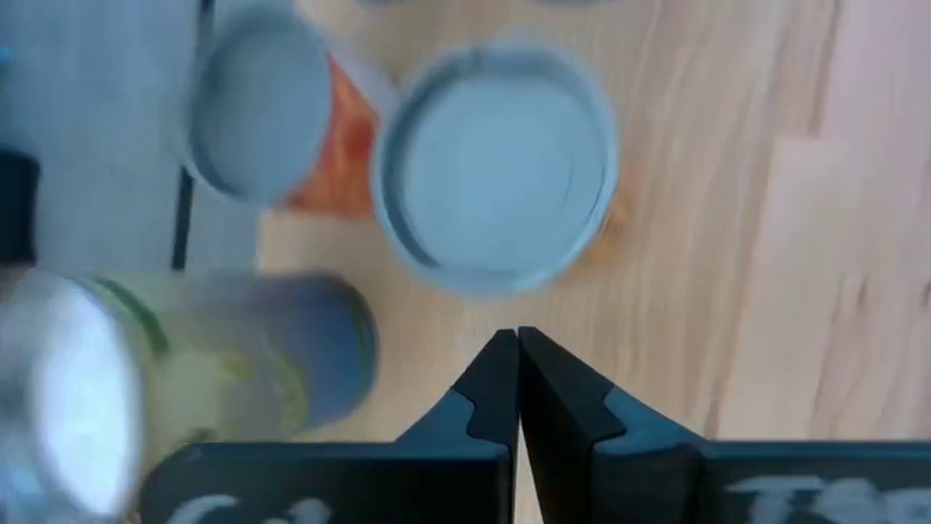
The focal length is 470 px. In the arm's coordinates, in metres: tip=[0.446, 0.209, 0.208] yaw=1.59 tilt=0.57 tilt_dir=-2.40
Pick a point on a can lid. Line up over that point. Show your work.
Can lid: at (496, 169)
Going straight down, the gripper lands at: (569, 330)
Gap right in the image ≈ -0.006 m
Gap up in the image ≈ 0.044 m
Image right, in the arm's axes = (cos(yaw), sin(yaw)) = (cos(1.59), sin(1.59)) = (-0.019, 1.000)
Image up, in the arm's axes = (-sin(yaw), cos(yaw)) = (-1.000, -0.019)
Move = gap right × image right + gap up × image up = -0.006 × (-0.019, 1.000) + 0.044 × (-1.000, -0.019) = (-0.044, -0.007) m
Target = tip + move = (0.446, 0.209) + (-0.044, -0.007) = (0.402, 0.202) m
Distance to move = √((-0.044)² + (-0.007)²) = 0.045 m
Lined up before moving (within 0.02 m)? 0.045 ≥ 0.02, so no
